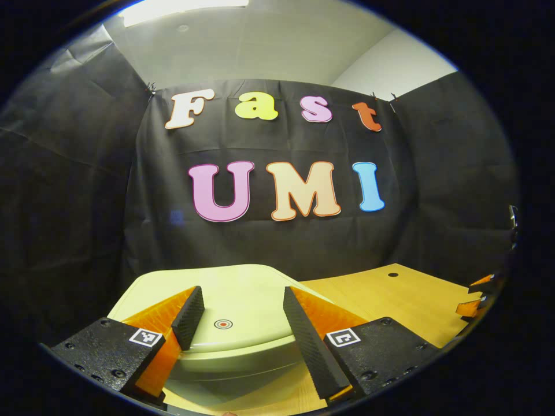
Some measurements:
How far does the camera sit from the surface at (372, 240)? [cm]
82.5cm
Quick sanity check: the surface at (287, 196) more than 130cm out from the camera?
no
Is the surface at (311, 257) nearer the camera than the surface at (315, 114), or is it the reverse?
the surface at (311, 257)
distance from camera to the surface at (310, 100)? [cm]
90.4cm
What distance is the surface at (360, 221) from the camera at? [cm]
82.4cm
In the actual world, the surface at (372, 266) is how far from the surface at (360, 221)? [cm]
28.4cm
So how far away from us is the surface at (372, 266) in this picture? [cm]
81.9cm
